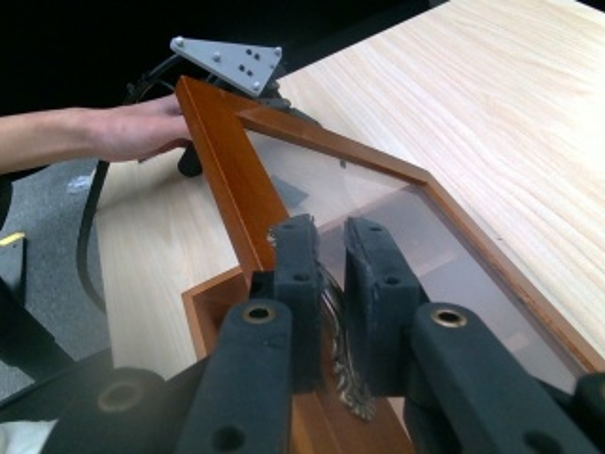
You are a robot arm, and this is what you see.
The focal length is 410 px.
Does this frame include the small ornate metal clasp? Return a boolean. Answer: true
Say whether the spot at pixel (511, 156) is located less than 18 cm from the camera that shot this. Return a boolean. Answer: false
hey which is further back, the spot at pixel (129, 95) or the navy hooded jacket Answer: no navy hooded jacket in view
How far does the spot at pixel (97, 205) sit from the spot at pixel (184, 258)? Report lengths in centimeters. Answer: 14.6
